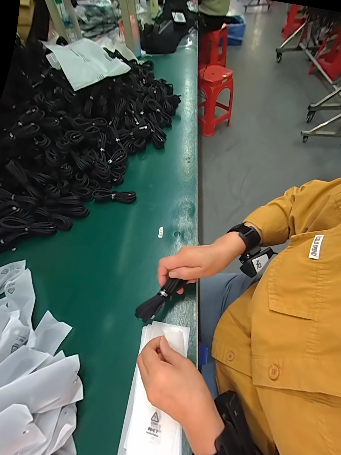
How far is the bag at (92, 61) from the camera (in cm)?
56.6
